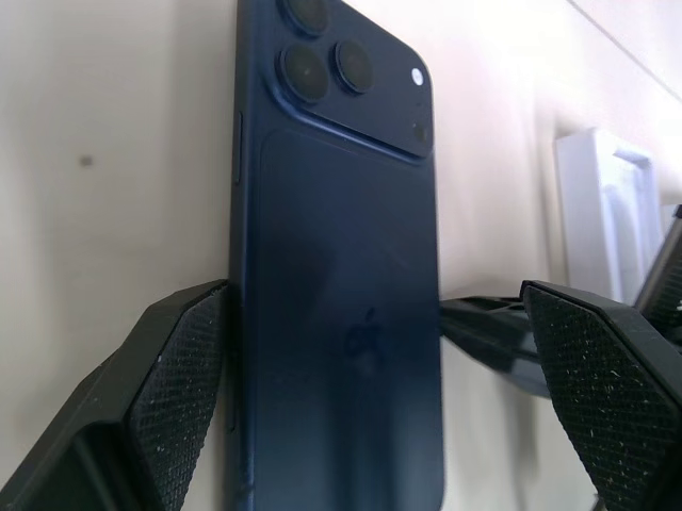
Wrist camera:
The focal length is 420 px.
i need the depth for pixel x=393, y=263
[cm] Roughly is fine. Say it as you would aloud.
twelve centimetres
Work out how far pixel x=20, y=295 is from the camera's viewpoint. [cm] Roughly is fine. Say it as you would aloud.
eight centimetres
Work out how far pixel x=137, y=71 is from the camera's viewpoint. [cm] Roughly is fine. Say it as you would aloud.
ten centimetres
What's the distance to pixel x=535, y=332 from the camera position (cm)? Roughly is fine. Say it as you would aloud.
ten centimetres
Given 17 centimetres, is pixel x=254, y=282 nearer the camera than that?
yes
